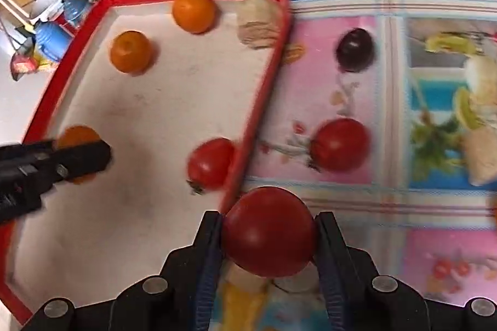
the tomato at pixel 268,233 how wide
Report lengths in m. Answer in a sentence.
It measures about 0.032 meters.
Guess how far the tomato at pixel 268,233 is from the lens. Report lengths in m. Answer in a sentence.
I'd say 0.104 meters.
